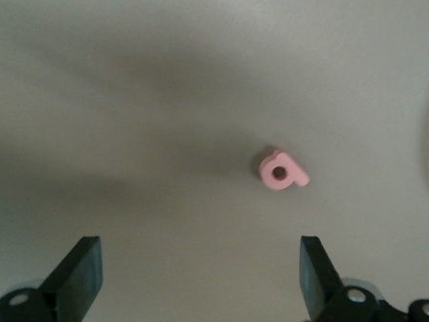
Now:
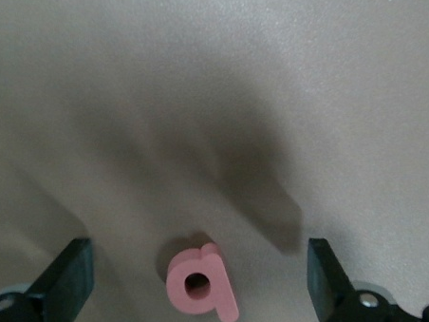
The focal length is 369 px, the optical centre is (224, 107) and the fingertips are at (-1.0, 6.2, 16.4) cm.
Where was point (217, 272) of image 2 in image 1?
[287, 161]
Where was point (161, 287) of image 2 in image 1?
[259, 183]
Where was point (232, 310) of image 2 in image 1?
[304, 178]
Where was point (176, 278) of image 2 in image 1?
[266, 175]
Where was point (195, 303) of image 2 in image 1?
[282, 182]
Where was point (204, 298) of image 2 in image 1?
[286, 178]
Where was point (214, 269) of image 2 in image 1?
[285, 160]
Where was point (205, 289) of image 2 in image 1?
[284, 173]
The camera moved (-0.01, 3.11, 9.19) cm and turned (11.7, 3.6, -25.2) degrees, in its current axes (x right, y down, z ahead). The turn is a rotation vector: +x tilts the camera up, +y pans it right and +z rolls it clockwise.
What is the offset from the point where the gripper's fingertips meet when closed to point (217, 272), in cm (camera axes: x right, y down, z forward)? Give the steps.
In image 1: (287, 161)
Lens distortion: small
Without the rotation = (287, 161) rotated by (-11.7, -3.6, 25.2) degrees = (220, 257)
Shift in y = 257 - 272 = -15 px
Pixels from centre = 257 - 107 = 150 px
Depth = (focal length * move down - pixels from centre * move ahead) / shift = (369 * 3.11 - 150 * 9.19) / (-15) = (1147.59 - 1378.5) / (-15) = -230.91 / (-15) = 15.4 cm
Right of the camera = (x - centre x) * depth / focal length = (217 - 224) * 15.4 / 369 = -0.3 cm
Down from the camera = (y - centre y) * depth / focal length = (272 - 107) * 15.4 / 369 = 6.9 cm
From the fingertips = (right, down, depth) - fingertips = (-0.3, 6.9, 15.4) - (-1.0, 6.2, 16.4) = (0.7, 0.7, -1.0) cm
Would closing now pinch that exact spot? yes
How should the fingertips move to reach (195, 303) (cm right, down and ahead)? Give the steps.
In image 1: (282, 182)
Lens distortion: small
Without the rotation = (282, 182) rotated by (-11.7, -3.6, 25.2) degrees = (206, 276)
Shift in y = 276 - 303 = -27 px
Pixels from centre = 276 - 107 = 169 px
Depth = (focal length * move down - pixels from centre * move ahead) / shift = (369 * 3.11 - 169 * 9.19) / (-27) = (1147.59 - 1553.11) / (-27) = -405.52 / (-27) = 15.0 cm
Right of the camera = (x - centre x) * depth / focal length = (195 - 224) * 15.0 / 369 = -1.2 cm
Down from the camera = (y - centre y) * depth / focal length = (303 - 107) * 15.0 / 369 = 8.0 cm
From the fingertips = (right, down, depth) - fingertips = (-1.2, 8.0, 15.0) - (-1.0, 6.2, 16.4) = (-0.2, 1.8, -1.4) cm
Would closing now pinch that exact spot? maybe
